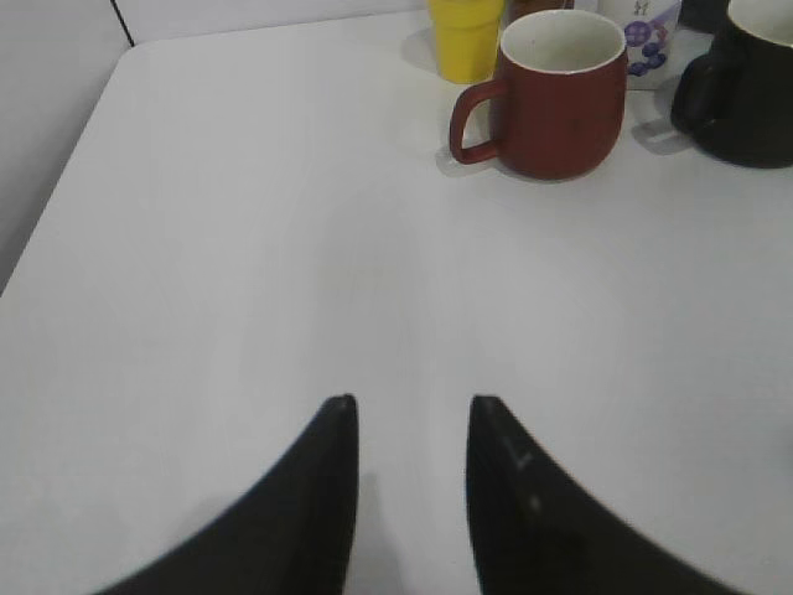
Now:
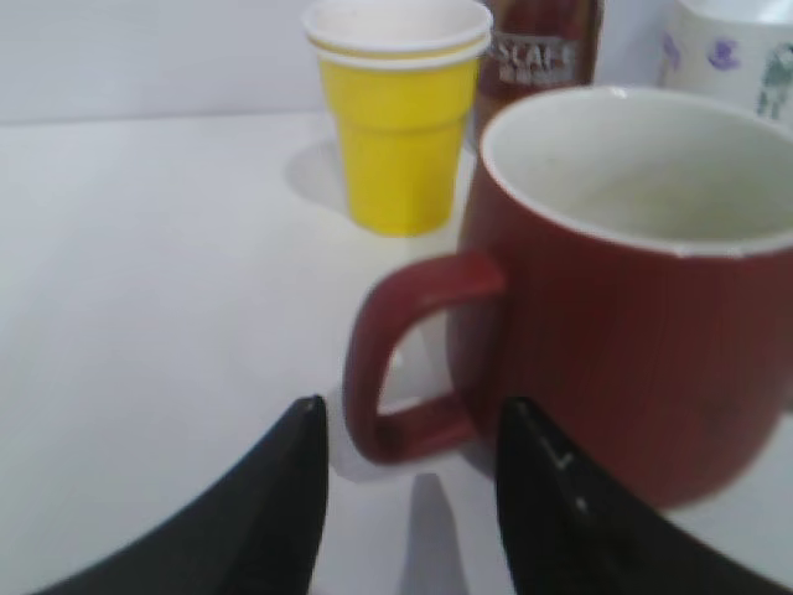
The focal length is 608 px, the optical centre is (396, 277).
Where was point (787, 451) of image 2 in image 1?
[627, 160]
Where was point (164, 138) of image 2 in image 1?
[327, 34]
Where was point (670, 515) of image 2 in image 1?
[573, 181]
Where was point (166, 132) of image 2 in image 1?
[327, 30]
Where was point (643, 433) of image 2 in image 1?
[554, 139]
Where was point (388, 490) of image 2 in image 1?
[466, 179]
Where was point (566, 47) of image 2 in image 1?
out of view
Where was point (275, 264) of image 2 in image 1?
[406, 100]
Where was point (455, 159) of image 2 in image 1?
[494, 39]
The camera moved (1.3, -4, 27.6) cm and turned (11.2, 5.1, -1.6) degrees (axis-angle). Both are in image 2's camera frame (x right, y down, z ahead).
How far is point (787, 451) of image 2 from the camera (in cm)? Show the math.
Match in image 1: (627, 160)
Lens distortion: small
With the camera's turn undone = (627, 160) rotated by (-11.2, -5.1, 1.6) degrees = (565, 287)
Parallax in x = 565 - 787 = -222 px
Pixels from centre = 565 - 396 = 169 px
Depth = (focal length · move right - pixels from centre · move ahead) / parallax = (608 · 1.3 - 169 · 27.6) / (-222) = (790.4 - 4664.4) / (-222) = -3874 / (-222) = 17.5 cm
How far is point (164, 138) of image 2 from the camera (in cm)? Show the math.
Match in image 1: (327, 34)
Lens distortion: small
With the camera's turn undone = (327, 34) rotated by (-11.2, -5.1, 1.6) degrees = (282, 159)
Parallax in x = 282 - 164 = 118 px
Pixels from centre = 282 - 396 = -114 px
Depth = (focal length · move right - pixels from centre · move ahead) / parallax = (608 · 1.3 - (-114) · 27.6) / 118 = (790.4 - (-3146.4)) / 118 = 3936.8 / 118 = 33.4 cm
